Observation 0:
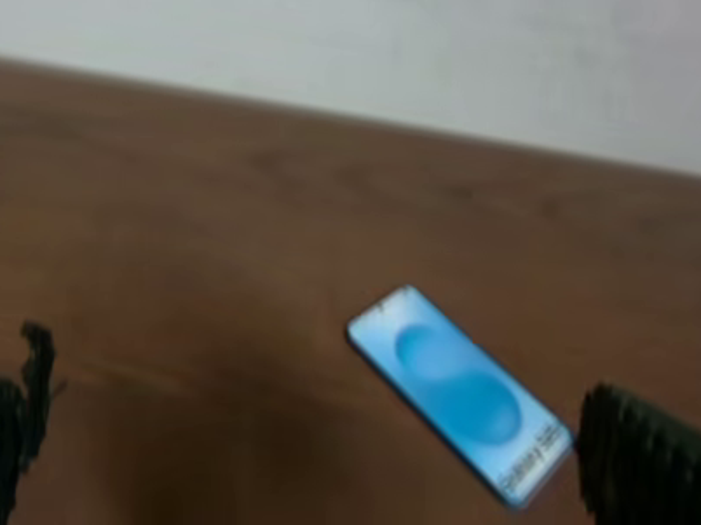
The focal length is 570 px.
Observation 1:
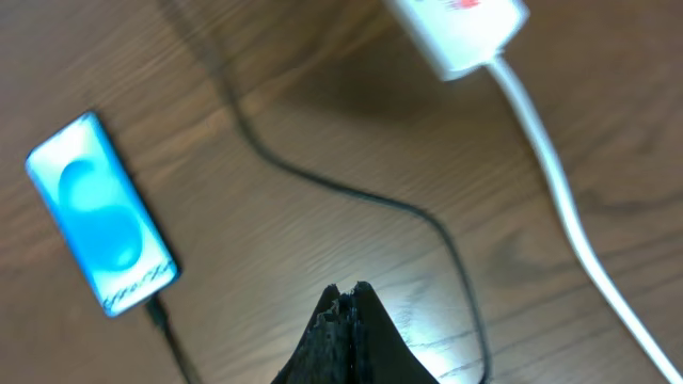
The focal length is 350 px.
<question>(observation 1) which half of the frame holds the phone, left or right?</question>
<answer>Left.</answer>
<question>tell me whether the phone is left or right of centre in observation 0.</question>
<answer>Right.</answer>
